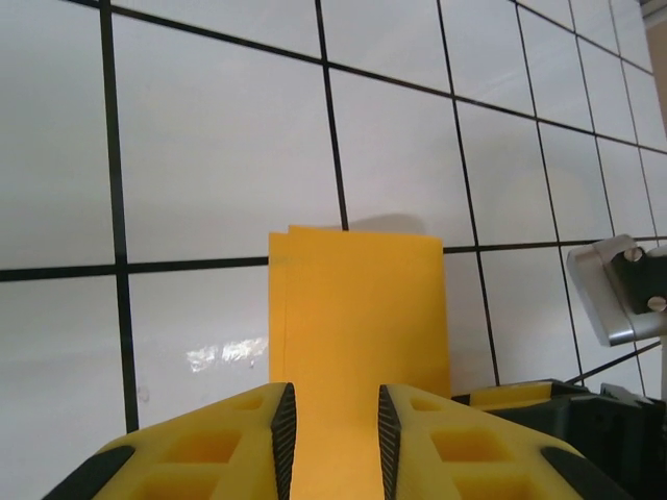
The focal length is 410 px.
Depth estimate for the point at (563, 185), please.
(1) 33.1 centimetres (2) 19.9 centimetres
=> (1)
Tell me the distance between the point at (334, 413) and the point at (560, 332).
(1) 5.1 centimetres (2) 20.1 centimetres (3) 8.1 centimetres (4) 12.7 centimetres
=> (2)
What distance is there between the point at (165, 259) and the point at (600, 268)?
(1) 8.2 centimetres (2) 16.9 centimetres (3) 34.8 centimetres (4) 4.0 centimetres
=> (2)
Please estimate how far the point at (563, 185) lies from the point at (436, 209).
(1) 15.8 centimetres (2) 10.5 centimetres
=> (1)
Which of the point at (165, 259) and the point at (451, 63) is at the greater distance from the camera?
(1) the point at (165, 259) (2) the point at (451, 63)
=> (2)
Distance of the point at (436, 209) from the lens?
(1) 7.1 centimetres (2) 24.1 centimetres (3) 13.1 centimetres
=> (2)
Tell me the distance between the camera and the point at (334, 413).
(1) 17.9 centimetres (2) 8.9 centimetres
=> (1)
